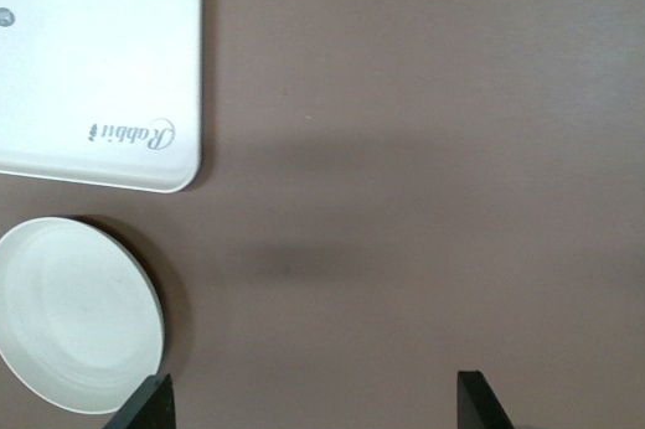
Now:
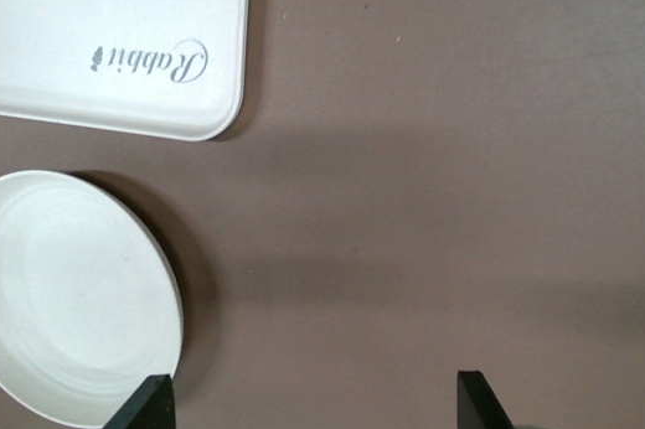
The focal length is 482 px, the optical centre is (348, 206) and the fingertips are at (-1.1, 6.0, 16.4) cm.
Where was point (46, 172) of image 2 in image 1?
[56, 218]
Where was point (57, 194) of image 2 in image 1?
[65, 233]
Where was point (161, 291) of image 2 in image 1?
[147, 305]
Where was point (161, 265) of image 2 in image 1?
[146, 286]
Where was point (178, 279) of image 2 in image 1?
[160, 295]
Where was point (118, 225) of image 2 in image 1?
[112, 256]
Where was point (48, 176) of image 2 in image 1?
[58, 221]
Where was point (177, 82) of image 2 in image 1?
[153, 149]
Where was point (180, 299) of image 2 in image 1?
[161, 310]
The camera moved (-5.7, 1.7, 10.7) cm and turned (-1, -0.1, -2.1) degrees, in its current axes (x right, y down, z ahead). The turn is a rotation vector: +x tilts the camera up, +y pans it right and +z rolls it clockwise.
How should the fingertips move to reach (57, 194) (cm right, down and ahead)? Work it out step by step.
In image 1: (65, 233)
Lens distortion: small, but the point shifts too little to triangulate reliably
Estimated depth ≈ 33.7 cm
Right of the camera ≈ -20.5 cm
Down from the camera ≈ -0.9 cm
Offset = (right, down, depth) - fingertips = (-20.5, -0.9, 33.7) - (-1.1, 6.0, 16.4) = (-19.4, -6.9, 17.3) cm
Between the fingers? no
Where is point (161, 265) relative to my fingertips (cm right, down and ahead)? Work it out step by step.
In image 1: (146, 286)
Lens distortion: small, but the point shifts too little to triangulate reliably
Estimated depth ≈ 31.5 cm
Right of the camera = (x - centre x) · depth / focal length = (161 - 348) · 31.5 / 482 = -12.2 cm
Down from the camera = (y - centre y) · depth / focal length = (265 - 206) · 31.5 / 482 = 3.9 cm
Offset = (right, down, depth) - fingertips = (-12.2, 3.9, 31.5) - (-1.1, 6.0, 16.4) = (-11.1, -2.1, 15.1) cm
Between the fingers? no
